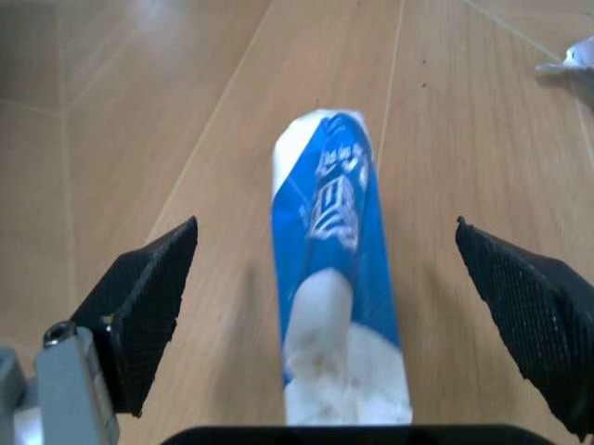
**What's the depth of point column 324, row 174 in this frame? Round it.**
6 inches

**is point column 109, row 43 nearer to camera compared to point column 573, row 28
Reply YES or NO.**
NO

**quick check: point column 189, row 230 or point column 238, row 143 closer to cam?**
point column 189, row 230

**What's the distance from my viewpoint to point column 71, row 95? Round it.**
12 inches

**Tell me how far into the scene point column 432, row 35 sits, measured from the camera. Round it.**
11 inches

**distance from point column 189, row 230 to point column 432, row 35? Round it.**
11 inches

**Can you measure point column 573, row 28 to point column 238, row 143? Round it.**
12 inches

